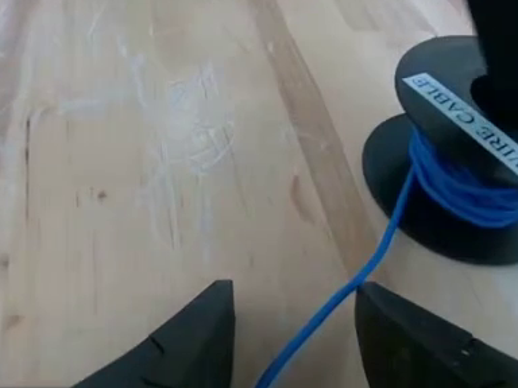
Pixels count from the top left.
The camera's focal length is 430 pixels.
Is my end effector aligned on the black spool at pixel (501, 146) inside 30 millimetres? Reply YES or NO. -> NO
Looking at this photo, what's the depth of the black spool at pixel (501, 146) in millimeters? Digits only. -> 100
